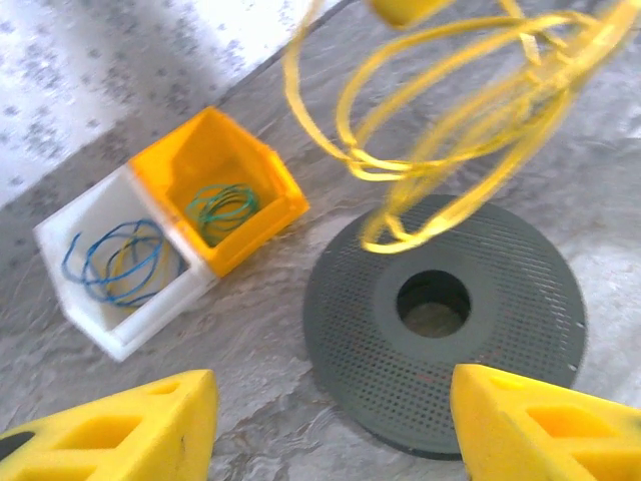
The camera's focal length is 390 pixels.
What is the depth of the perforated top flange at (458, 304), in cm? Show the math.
Physical size ~ 19.5 cm
Edges: (327, 388), (552, 245)
Apparent size = sqrt((552 - 327)**2 + (388 - 245)**2) = 267 px
Depth = focal length * physical size / apparent size = 390 * 19.5 / 267 = 28.5 cm
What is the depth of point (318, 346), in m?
0.290
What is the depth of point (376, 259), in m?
0.319
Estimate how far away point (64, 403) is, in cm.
39.0
